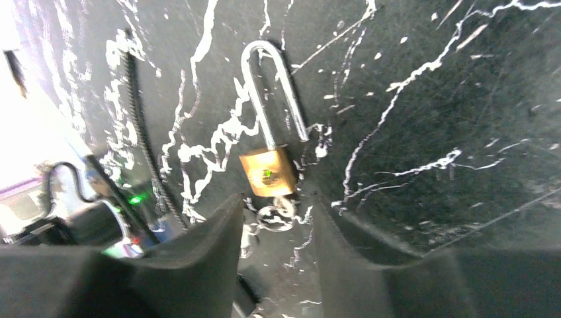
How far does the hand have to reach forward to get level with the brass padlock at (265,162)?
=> approximately 20 millimeters
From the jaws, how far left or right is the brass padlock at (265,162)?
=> 6 millimeters to the left
